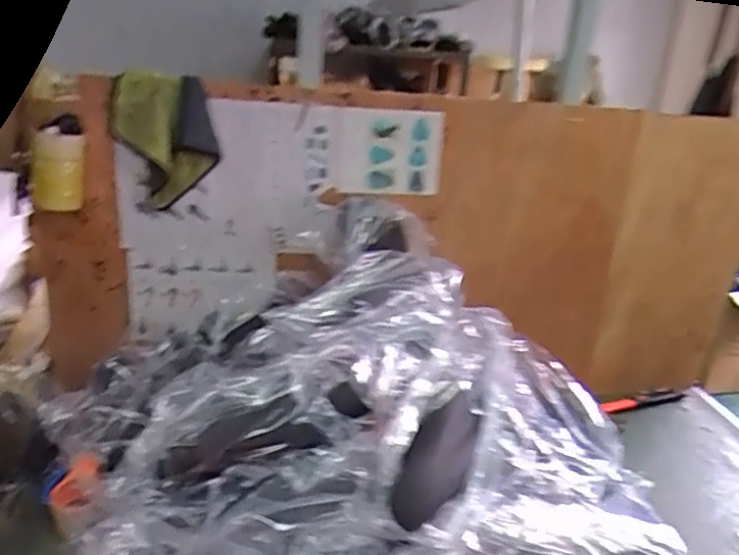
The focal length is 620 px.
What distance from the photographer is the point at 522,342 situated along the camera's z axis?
2.716 feet

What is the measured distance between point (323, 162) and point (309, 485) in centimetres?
68.5

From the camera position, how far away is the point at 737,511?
117.1 centimetres

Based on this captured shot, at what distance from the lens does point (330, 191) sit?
1211mm

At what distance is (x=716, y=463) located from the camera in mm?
1282

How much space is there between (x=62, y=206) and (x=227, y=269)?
31.2 centimetres

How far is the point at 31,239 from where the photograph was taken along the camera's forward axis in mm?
1572

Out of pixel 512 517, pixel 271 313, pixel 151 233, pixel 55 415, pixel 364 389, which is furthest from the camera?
pixel 151 233

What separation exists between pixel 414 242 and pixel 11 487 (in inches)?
31.62

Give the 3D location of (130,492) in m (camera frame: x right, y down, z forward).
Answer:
(-0.339, 0.304, 0.876)

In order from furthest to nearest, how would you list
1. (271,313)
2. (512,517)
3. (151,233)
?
(151,233), (271,313), (512,517)

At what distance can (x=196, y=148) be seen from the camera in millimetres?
1144

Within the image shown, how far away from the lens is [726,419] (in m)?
1.424

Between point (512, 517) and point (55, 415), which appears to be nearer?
point (512, 517)

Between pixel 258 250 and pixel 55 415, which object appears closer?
pixel 55 415

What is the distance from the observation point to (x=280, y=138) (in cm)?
116.2

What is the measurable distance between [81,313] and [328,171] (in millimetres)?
578

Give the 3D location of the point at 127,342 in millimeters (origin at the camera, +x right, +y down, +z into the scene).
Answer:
(-493, 132, 1260)

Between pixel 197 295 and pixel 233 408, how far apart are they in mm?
449

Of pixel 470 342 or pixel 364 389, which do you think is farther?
pixel 364 389

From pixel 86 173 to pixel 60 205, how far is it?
0.285 ft

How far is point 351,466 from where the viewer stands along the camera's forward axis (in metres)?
0.674

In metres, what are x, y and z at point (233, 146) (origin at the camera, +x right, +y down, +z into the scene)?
(-0.255, -0.246, 1.159)
